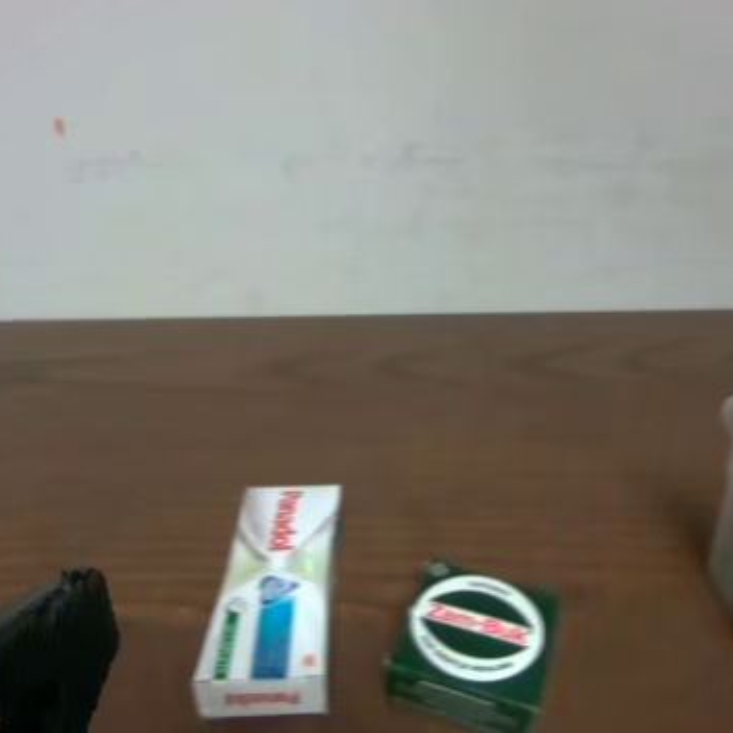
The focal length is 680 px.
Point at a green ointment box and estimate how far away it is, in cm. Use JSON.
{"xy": [465, 667], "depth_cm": 26.9}
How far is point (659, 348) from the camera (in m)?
0.587
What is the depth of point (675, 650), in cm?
30.9
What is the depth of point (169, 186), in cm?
55.9
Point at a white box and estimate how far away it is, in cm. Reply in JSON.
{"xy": [261, 671], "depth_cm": 25.9}
